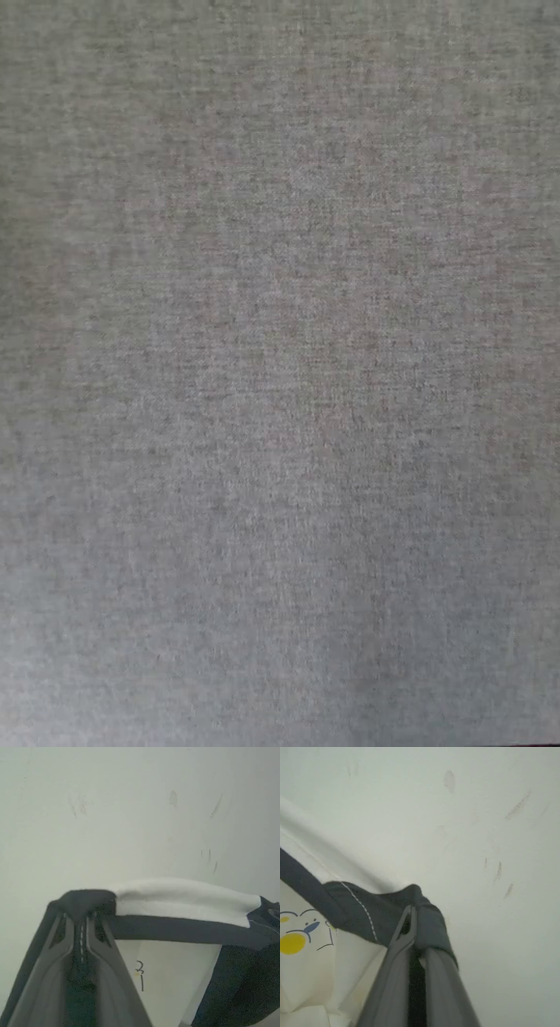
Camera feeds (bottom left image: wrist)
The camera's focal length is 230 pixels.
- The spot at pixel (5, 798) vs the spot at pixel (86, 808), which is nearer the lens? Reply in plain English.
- In the comparison between the spot at pixel (5, 798) and the spot at pixel (86, 808), the closer to the camera is the spot at pixel (5, 798).
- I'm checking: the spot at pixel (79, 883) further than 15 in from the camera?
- no
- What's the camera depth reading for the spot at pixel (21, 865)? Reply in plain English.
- The distance from the camera to the spot at pixel (21, 865) is 7.3 in.
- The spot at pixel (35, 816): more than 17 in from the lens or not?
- no
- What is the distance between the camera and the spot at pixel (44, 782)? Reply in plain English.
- The range from the camera to the spot at pixel (44, 782) is 7.8 in.
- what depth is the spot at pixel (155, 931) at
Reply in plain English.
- From where the picture was taken, the spot at pixel (155, 931) is about 5.8 in away.
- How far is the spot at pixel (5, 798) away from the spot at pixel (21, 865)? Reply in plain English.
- The real-world distance between the spot at pixel (5, 798) and the spot at pixel (21, 865) is approximately 2.3 in.
